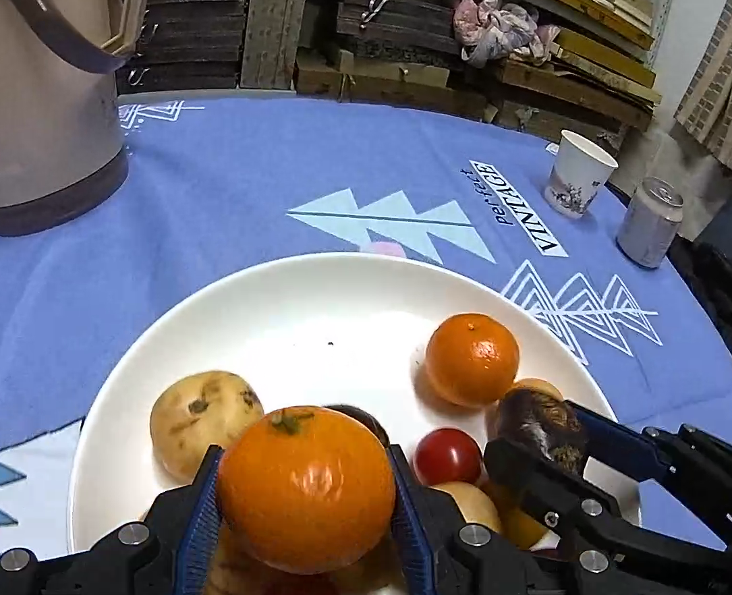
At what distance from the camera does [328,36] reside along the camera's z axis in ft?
4.10

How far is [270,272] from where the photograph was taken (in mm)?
211

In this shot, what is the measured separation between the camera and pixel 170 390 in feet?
0.47

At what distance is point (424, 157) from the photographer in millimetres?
446

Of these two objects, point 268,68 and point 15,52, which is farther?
point 268,68

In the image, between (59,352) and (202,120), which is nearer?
(59,352)

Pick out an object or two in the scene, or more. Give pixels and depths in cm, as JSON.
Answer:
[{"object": "tall beige thermos", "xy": [27, 61], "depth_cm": 17.5}, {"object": "blue tablecloth", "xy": [203, 195], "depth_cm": 31.4}, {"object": "spotted yellow fruit", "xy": [203, 421], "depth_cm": 13.5}, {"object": "white plate", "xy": [304, 297], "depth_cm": 22.2}, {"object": "paper cup", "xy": [577, 172], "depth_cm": 40.0}, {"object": "orange mandarin", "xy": [304, 486], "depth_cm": 8.6}]

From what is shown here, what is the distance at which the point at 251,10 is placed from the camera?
974 mm

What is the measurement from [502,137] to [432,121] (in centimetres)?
11.5

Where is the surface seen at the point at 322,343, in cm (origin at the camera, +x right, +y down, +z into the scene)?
(-2.3, 2.4, 21.8)

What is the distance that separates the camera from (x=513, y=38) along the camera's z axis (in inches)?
41.57

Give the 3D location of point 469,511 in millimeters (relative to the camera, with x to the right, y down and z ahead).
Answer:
(39, 73, 129)

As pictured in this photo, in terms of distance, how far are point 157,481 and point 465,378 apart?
14.3 cm

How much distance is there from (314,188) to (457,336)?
0.698ft

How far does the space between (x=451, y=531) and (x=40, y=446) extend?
0.19 meters

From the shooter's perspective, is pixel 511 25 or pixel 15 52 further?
pixel 511 25

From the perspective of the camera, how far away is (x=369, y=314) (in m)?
0.23

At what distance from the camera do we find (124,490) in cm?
12.9
